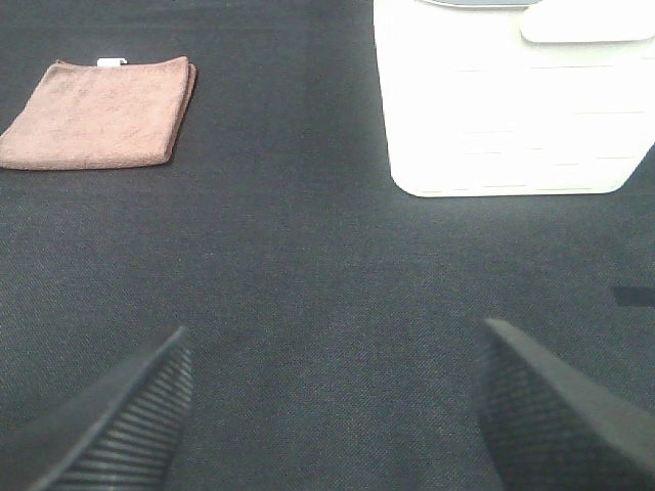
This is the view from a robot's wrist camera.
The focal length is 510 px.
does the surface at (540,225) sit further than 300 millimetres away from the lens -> Yes
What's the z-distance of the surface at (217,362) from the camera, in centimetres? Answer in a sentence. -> From the lens, the surface at (217,362) is about 37.6 centimetres away.
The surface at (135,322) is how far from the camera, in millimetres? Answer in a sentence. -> The surface at (135,322) sits 399 millimetres from the camera.
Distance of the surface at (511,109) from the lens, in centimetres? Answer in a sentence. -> From the lens, the surface at (511,109) is about 38.1 centimetres away.
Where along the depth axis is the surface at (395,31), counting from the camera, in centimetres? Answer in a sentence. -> From where the picture was taken, the surface at (395,31) is about 36.4 centimetres away.
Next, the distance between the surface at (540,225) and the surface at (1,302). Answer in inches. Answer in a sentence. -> Measured in 3D, the distance from the surface at (540,225) to the surface at (1,302) is 17.8 inches.
